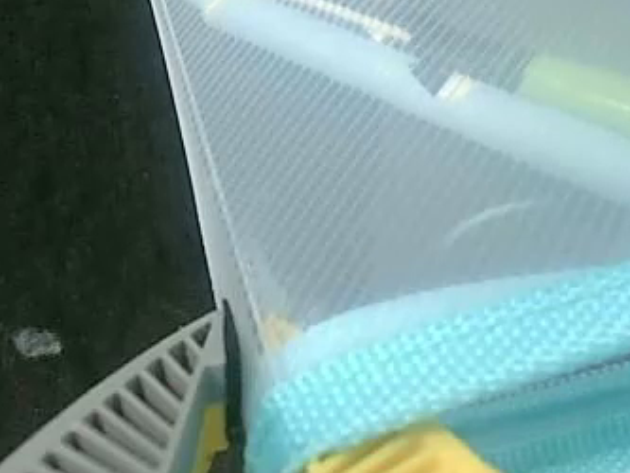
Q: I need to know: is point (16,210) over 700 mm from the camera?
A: No
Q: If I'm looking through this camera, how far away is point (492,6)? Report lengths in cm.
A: 22.9 cm
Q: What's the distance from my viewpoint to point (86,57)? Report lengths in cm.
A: 29.5 cm
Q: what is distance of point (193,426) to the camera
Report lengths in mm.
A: 112 mm
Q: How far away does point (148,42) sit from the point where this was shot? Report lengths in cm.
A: 29.4 cm
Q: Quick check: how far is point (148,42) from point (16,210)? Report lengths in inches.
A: 2.8 in
